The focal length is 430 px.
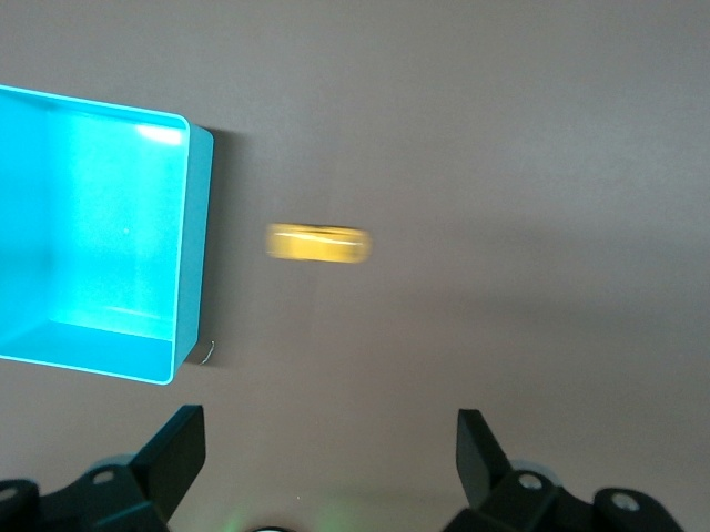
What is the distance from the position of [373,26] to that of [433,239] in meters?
0.277

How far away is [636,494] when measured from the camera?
9.7cm

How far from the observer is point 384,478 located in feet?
2.179

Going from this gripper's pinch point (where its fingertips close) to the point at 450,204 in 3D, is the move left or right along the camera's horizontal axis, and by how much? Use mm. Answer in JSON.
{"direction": "right", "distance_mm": 133}

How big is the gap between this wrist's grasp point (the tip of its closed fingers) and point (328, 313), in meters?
0.443

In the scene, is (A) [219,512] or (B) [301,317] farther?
(A) [219,512]

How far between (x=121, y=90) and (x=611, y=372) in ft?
2.536

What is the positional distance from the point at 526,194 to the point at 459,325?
0.650 feet

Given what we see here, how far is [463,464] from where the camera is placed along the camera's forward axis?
142mm

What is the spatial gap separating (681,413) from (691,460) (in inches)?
3.21

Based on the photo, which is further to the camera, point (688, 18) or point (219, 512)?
point (219, 512)

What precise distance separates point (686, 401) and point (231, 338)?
669 mm

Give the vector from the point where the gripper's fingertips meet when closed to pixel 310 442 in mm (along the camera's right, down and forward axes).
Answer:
(-63, 200, 489)

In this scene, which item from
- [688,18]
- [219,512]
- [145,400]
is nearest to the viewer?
[688,18]

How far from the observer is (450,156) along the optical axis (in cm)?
55.5

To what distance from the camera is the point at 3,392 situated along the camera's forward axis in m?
0.647

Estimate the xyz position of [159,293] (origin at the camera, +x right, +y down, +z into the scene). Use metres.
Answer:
(-0.282, 0.032, 0.605)

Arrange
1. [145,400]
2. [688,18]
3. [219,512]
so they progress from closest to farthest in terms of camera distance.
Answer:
[688,18], [145,400], [219,512]

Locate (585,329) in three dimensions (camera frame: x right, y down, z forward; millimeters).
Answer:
(320, 83, 603)

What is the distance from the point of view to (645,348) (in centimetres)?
60.7

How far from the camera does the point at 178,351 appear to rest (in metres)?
0.547

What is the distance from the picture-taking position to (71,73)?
21.38 inches

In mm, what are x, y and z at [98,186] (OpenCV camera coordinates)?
(-350, -113, 574)

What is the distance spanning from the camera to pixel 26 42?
1.760ft

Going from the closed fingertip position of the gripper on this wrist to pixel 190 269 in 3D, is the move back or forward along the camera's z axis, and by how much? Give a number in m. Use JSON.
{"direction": "forward", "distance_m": 0.385}

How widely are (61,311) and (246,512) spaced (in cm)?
41.9

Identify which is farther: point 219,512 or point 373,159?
point 219,512
